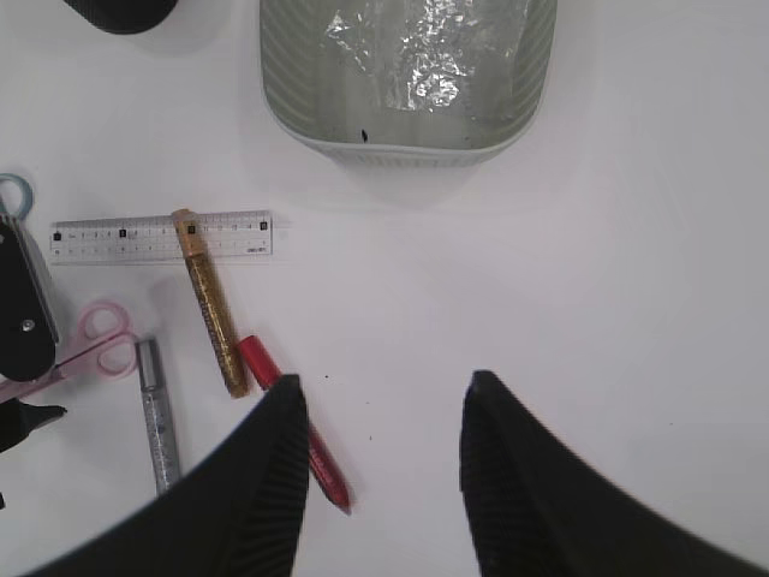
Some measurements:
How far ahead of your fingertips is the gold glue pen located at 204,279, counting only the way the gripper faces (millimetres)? 253 millimetres
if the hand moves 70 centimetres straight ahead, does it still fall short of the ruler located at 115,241 no
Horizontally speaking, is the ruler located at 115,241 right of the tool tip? no
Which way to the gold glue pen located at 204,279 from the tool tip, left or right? left
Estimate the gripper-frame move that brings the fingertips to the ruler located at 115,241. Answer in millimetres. 177 millimetres left; 79 millimetres down; 283 millimetres forward
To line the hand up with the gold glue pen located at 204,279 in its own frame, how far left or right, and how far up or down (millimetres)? 111 millimetres left; 95 millimetres down
